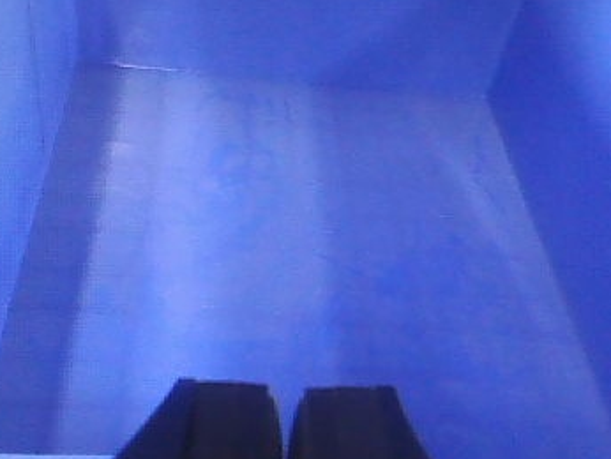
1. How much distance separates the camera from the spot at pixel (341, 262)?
50.3 centimetres
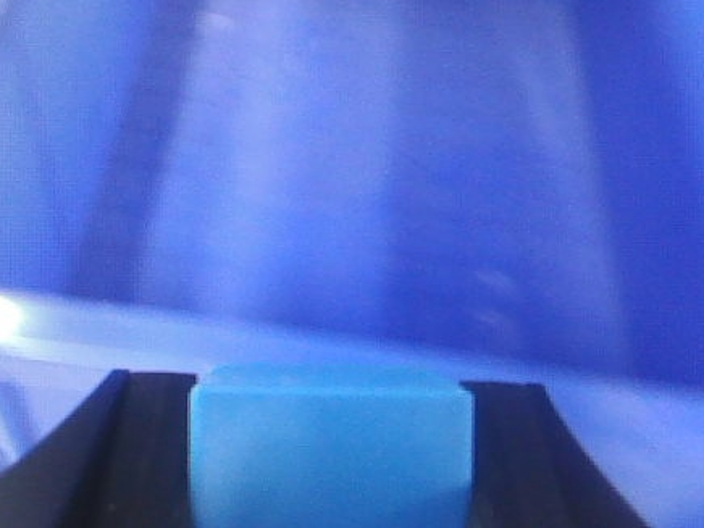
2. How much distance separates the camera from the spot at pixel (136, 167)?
45.9 centimetres
